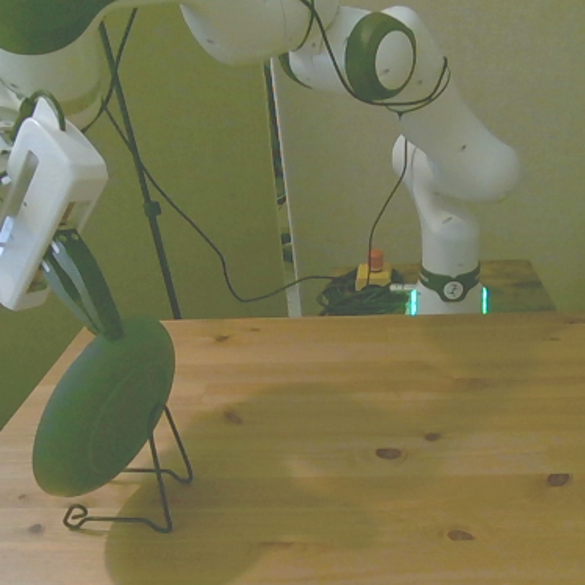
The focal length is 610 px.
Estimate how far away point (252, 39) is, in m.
0.690
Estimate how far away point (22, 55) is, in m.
0.519
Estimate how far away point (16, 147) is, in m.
0.501
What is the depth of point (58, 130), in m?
0.488
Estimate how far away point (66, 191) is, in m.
0.487
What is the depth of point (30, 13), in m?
0.487
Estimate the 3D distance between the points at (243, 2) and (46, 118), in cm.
27.3
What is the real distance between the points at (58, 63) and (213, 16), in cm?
17.9
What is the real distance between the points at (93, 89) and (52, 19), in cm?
10.5
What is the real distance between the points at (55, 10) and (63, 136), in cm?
10.6
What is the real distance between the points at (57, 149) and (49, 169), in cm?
2.1
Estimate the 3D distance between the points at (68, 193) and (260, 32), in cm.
33.3
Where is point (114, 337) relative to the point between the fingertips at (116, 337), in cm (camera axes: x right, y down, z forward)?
-0.1, 0.0, -0.2
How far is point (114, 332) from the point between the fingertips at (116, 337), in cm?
0.9
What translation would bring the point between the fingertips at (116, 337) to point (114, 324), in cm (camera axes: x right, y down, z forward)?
0.1, -1.1, -0.6
